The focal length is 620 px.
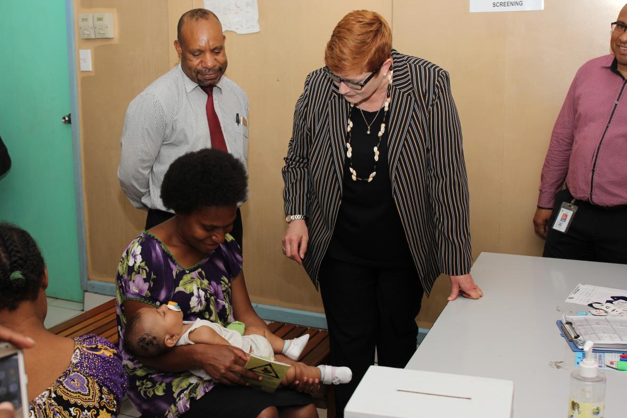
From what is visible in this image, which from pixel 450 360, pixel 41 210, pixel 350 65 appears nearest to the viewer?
pixel 450 360

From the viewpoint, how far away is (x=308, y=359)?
283 centimetres

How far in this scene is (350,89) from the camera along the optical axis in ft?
6.84

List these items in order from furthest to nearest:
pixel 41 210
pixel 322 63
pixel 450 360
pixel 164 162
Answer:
pixel 41 210 → pixel 322 63 → pixel 164 162 → pixel 450 360

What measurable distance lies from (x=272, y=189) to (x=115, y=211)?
1.24 metres

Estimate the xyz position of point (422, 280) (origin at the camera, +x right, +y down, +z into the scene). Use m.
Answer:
(0.39, 0.26, 2.26)

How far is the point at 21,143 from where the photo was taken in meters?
4.52

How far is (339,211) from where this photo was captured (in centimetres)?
228

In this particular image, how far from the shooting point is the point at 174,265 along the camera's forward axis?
1.87 metres

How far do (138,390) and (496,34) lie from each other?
2.43 m

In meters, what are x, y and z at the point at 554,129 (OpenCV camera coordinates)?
(1.14, -0.37, 2.95)

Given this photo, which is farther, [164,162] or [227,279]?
[164,162]

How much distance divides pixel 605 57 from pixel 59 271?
12.7 feet

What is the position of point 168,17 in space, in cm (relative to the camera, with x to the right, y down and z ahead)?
(-92, -121, 397)

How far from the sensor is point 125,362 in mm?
1852

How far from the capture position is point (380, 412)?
1.07 m

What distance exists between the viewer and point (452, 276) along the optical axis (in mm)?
2166

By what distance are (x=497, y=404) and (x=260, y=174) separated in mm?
2950

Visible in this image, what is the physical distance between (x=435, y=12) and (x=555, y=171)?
1039 mm

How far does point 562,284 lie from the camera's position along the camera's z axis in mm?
2291

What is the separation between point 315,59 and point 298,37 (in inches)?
6.5

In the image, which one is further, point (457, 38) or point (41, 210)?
point (41, 210)

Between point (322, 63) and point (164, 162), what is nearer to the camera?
point (164, 162)
